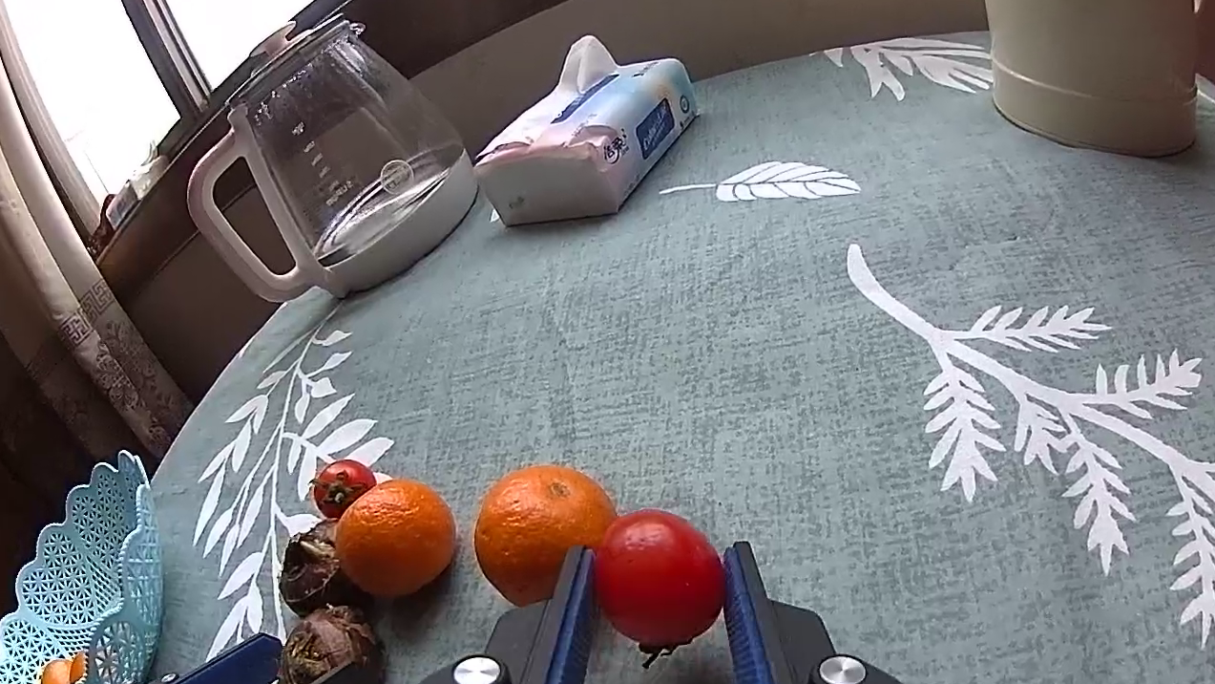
Scrolling through this picture from its upper end, which of the red tomato @ [656, 566] or the tissue pack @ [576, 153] do you come across first? Format: JSON
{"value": "the tissue pack"}
If the picture loses rows of pixels from its bottom, does the tissue pack outlast the orange @ [539, 511]? Format: JSON
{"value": "yes"}
